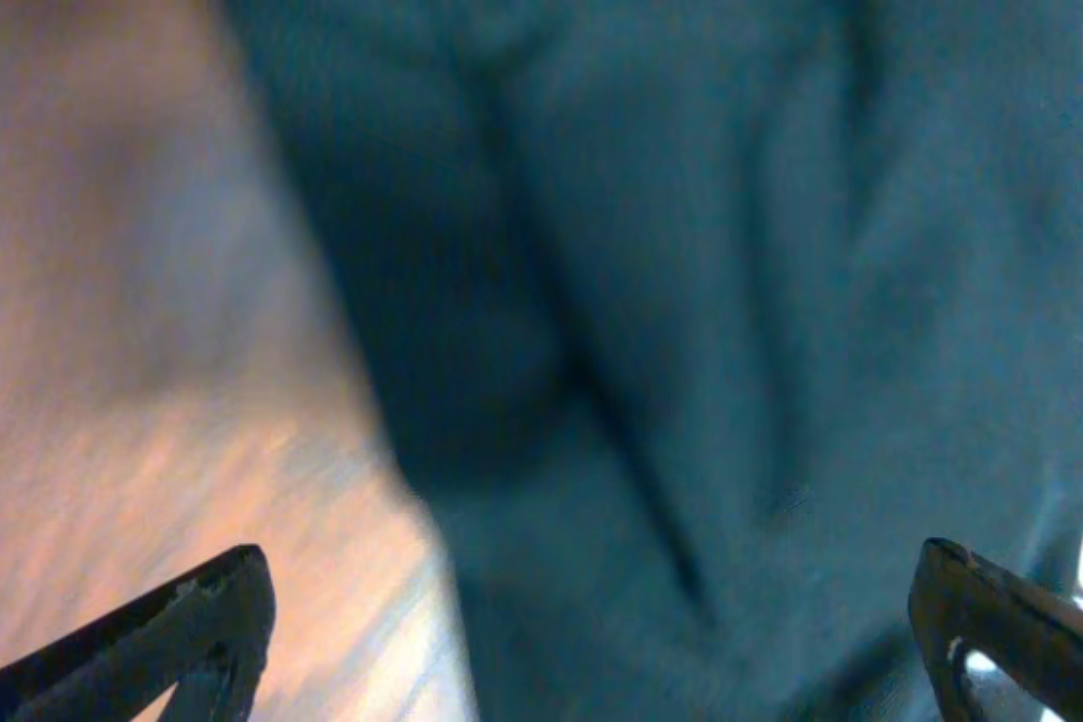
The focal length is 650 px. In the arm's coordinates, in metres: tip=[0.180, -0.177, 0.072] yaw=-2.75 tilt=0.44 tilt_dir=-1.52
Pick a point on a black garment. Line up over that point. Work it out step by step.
Black garment: pixel (704, 221)
Where the gripper would land: (538, 479)
Offset right in the image ≈ 0.046 m
Offset up in the image ≈ 0.071 m
Image right, in the arm's axes = (cos(yaw), sin(yaw)) = (cos(-2.75), sin(-2.75)) = (-0.924, -0.382)
Image up, in the arm's axes = (-sin(yaw), cos(yaw)) = (0.382, -0.924)
Move = offset right · image right + offset up · image up = 0.046 · (-0.924, -0.382) + 0.071 · (0.382, -0.924) = (-0.015, -0.083) m
Target = tip + move = (0.180, -0.177) + (-0.015, -0.083) = (0.165, -0.260) m
Length of the move = √((-0.015)² + (-0.083)²) = 0.084 m
Lined up already (within 0.02 m)? 0.084 ≥ 0.02, so no
